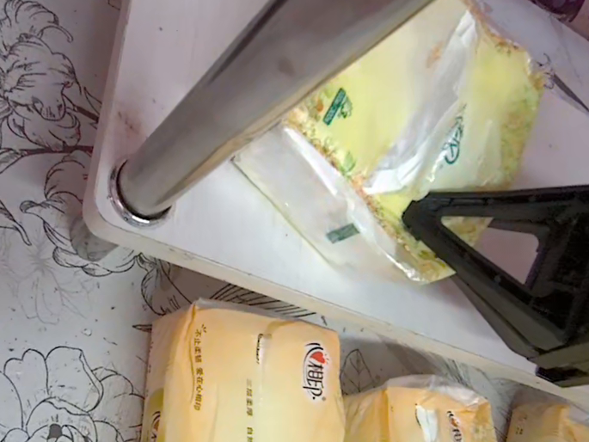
### What is the distance between the camera and point (270, 80) (millimetres)? Tell me briefly.
About 166 mm.

### Which is closer: point (442, 349), point (184, 188)? Answer in a sentence.
Point (184, 188) is closer to the camera.

### I'm trying to figure out how much farther back point (516, 1) is than point (22, 226). Any idea (millimetres)? Tell me briefly.
353 mm, approximately.

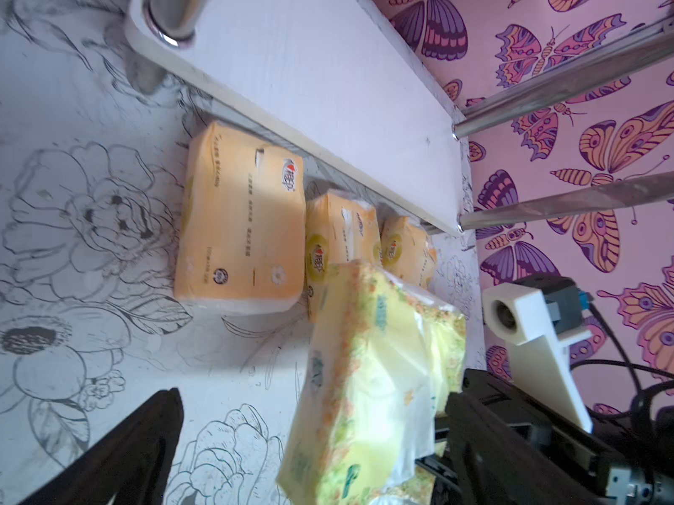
### What is the distance between the camera and point (29, 207) (millimetres)? Tell me briefly.
About 156 mm.

### Which is closer: point (318, 469), point (62, 171)? Answer in a sentence.
Point (318, 469) is closer to the camera.

### I'm trying to figure out how much farther back point (145, 386) is than point (27, 358). Any idea (millimetres)? Tell me briefly.
41 mm, approximately.

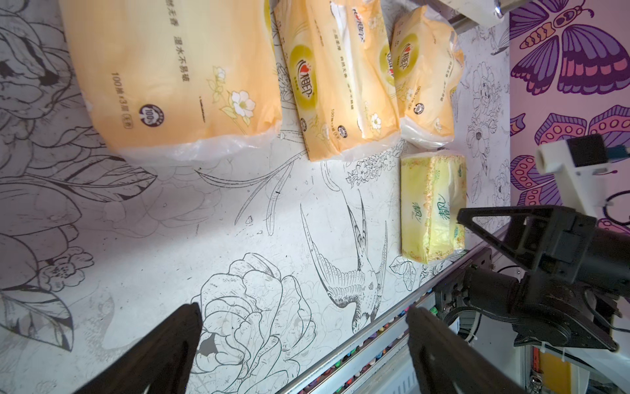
### What is the distance between the camera and point (176, 362) (millimetres)? Tell me briefly.
About 80 mm.

### Which is closer: point (413, 104), point (59, 194)? Answer in a sentence.
Point (59, 194) is closer to the camera.

### I'm trying to figure out how much farther back point (295, 262) is than point (110, 177). Any idea (millimetres)? Tell me briefly.
72 mm, approximately.

